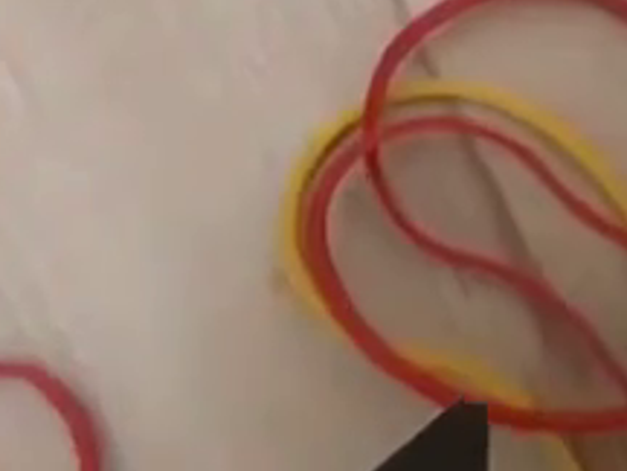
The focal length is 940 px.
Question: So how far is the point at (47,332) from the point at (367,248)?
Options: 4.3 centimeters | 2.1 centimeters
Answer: 4.3 centimeters

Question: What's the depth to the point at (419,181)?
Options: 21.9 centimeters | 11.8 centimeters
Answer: 11.8 centimeters

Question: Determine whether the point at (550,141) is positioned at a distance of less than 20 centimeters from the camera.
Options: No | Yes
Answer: Yes

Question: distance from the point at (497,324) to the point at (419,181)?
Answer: 2.0 centimeters

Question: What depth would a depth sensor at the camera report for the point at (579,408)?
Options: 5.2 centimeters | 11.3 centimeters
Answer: 11.3 centimeters

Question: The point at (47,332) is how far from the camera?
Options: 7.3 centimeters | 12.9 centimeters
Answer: 12.9 centimeters

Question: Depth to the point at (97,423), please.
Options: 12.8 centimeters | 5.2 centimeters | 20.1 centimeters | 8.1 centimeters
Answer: 12.8 centimeters

